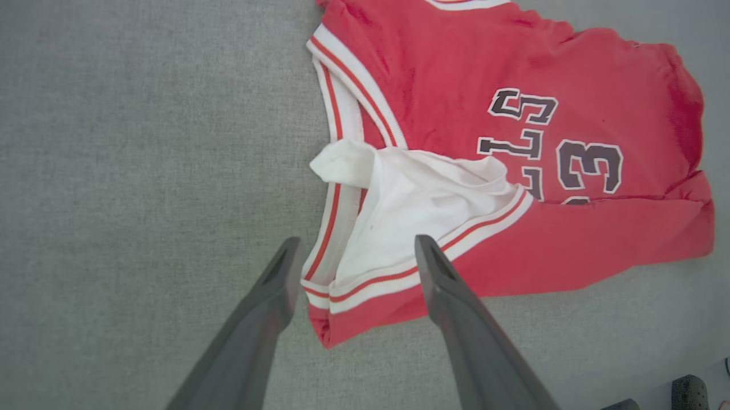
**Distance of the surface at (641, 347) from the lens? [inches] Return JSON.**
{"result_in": 10.5}

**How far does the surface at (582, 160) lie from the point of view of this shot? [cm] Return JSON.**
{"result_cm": 24.1}

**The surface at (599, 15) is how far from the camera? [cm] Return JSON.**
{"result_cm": 29.7}

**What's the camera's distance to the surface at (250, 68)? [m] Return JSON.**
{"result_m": 0.176}

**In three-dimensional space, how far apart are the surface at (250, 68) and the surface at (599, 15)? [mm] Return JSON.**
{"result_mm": 379}

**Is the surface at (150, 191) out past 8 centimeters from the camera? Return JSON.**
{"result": true}

